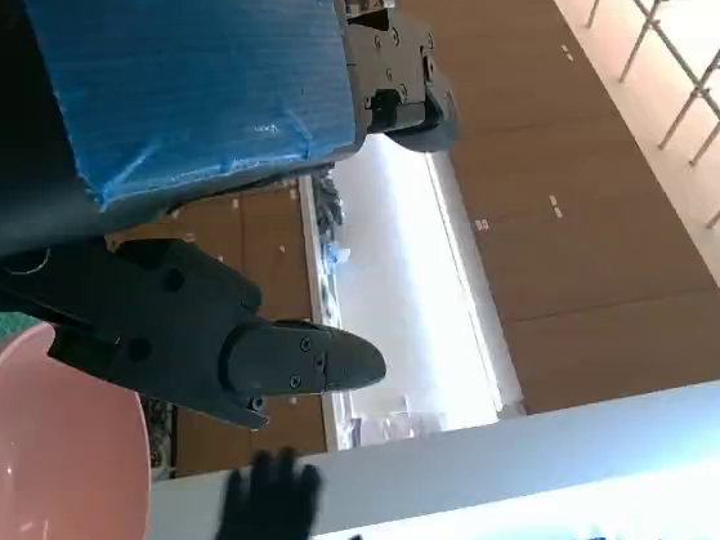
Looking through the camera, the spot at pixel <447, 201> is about 2.15 meters away.
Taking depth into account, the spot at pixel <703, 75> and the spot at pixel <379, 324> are 2.06 meters apart.
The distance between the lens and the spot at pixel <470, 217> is 2.01 meters.
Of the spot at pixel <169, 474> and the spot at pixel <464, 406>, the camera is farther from the spot at pixel <464, 406>.
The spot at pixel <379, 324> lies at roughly 2.14 meters from the camera.
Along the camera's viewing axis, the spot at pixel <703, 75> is 2.46 meters out.
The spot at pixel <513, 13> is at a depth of 2.55 meters.
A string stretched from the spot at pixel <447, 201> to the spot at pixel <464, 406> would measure 0.85 meters.
